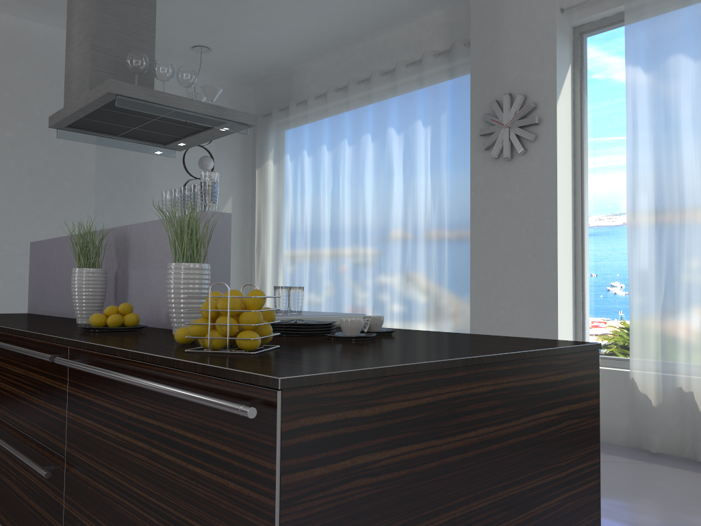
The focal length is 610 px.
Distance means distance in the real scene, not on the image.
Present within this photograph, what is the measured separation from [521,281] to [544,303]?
0.25 metres

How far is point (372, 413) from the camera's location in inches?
49.0

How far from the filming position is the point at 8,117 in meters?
4.85

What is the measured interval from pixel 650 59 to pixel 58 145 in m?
4.56

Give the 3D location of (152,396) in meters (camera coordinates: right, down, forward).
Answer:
(-0.47, 0.32, 1.45)

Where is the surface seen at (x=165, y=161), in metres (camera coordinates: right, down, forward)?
(-2.04, -1.11, 6.68)

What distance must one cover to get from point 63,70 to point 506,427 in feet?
16.4

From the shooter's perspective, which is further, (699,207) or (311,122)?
(311,122)

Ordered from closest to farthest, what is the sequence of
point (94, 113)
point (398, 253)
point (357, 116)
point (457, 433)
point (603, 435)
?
1. point (457, 433)
2. point (94, 113)
3. point (603, 435)
4. point (398, 253)
5. point (357, 116)

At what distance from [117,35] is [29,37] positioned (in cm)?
206

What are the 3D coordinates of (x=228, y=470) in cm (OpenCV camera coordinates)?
(-24, 41, 119)

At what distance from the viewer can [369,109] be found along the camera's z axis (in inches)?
233

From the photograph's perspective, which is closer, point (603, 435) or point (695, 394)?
point (695, 394)

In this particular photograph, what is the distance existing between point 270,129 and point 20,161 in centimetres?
290

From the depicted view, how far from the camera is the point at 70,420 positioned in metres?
1.85

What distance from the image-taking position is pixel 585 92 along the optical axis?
449 centimetres

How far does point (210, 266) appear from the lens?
222 cm

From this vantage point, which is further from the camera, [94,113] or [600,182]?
[600,182]

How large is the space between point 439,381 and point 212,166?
529cm

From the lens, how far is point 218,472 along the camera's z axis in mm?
1220

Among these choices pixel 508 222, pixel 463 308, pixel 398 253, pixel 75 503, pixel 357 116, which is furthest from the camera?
pixel 357 116

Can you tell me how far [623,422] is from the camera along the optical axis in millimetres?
4065

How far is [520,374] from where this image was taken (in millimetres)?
1630
